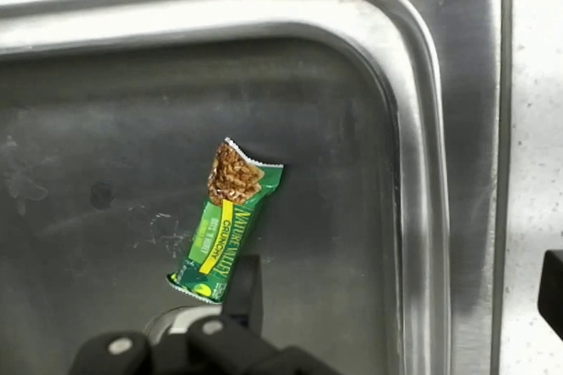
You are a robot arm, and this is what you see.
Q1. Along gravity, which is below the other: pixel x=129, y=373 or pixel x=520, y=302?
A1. pixel x=520, y=302

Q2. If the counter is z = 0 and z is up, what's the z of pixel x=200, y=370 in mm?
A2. approximately 161 mm

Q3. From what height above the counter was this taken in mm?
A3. approximately 244 mm

